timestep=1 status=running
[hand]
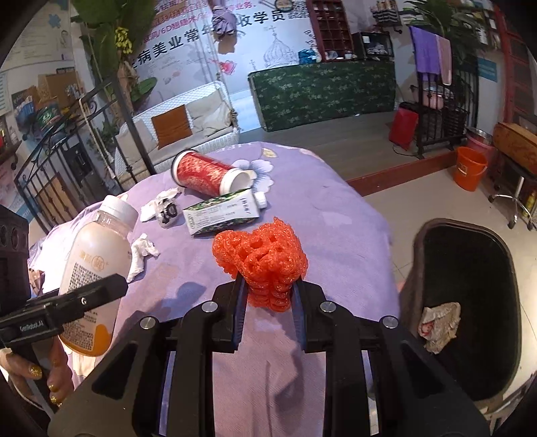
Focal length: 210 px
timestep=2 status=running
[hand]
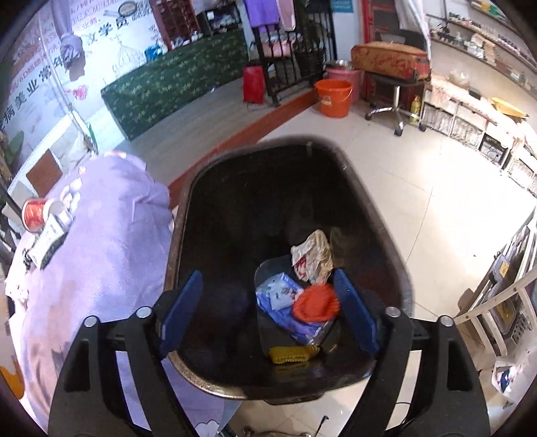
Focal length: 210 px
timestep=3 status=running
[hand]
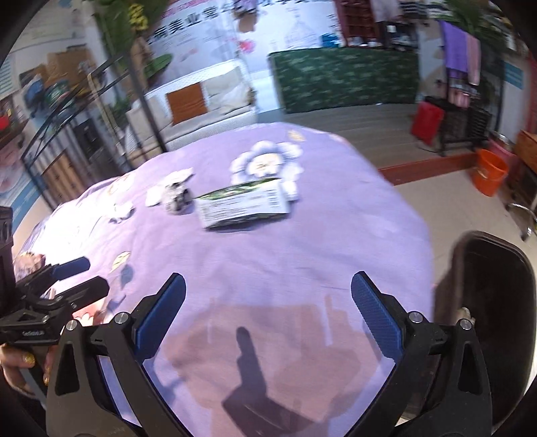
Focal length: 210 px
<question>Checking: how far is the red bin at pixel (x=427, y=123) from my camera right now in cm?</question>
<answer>Approximately 113.1cm</answer>
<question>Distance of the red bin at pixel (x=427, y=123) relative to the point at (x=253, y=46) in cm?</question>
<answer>Approximately 205.7cm</answer>
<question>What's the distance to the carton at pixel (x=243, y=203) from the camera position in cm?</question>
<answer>Approximately 26.3cm</answer>
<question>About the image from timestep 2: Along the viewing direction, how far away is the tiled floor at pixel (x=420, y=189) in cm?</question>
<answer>Approximately 88.6cm</answer>
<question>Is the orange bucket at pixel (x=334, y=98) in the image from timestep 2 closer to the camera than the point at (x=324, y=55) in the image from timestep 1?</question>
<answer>Yes</answer>
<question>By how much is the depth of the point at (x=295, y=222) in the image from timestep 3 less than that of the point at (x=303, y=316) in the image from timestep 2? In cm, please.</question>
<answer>11.7cm</answer>
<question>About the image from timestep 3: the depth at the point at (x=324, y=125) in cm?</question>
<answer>Approximately 170.0cm</answer>
